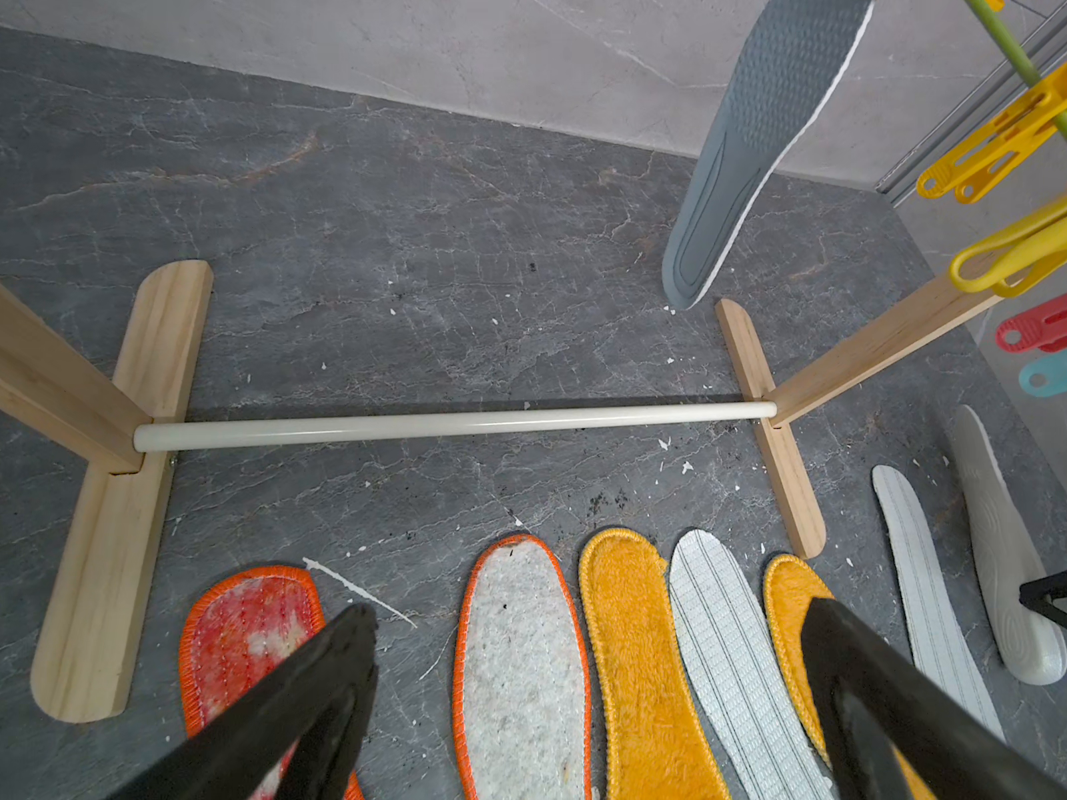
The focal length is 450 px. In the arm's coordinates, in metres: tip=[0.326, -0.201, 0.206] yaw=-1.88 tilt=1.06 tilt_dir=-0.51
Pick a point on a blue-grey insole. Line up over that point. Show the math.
Blue-grey insole: pixel (752, 139)
Where the gripper would land: (480, 663)
Gap right in the picture ≈ 0.117 m
Gap up in the picture ≈ 0.269 m
Picture right, in the arm's axes = (cos(yaw), sin(yaw)) = (cos(-1.88), sin(-1.88)) = (-0.304, -0.953)
Picture up, in the arm's axes = (-sin(yaw), cos(yaw)) = (0.953, -0.304)
Move = gap right × picture right + gap up × picture up = 0.117 × (-0.304, -0.953) + 0.269 × (0.953, -0.304) = (0.221, -0.193) m
Goal = tip + move = (0.326, -0.201) + (0.221, -0.193) = (0.547, -0.394) m
Distance to move = √(0.221² + (-0.193)²) = 0.293 m
Lined up before moving (within 0.02 m)? 0.293 ≥ 0.02, so no
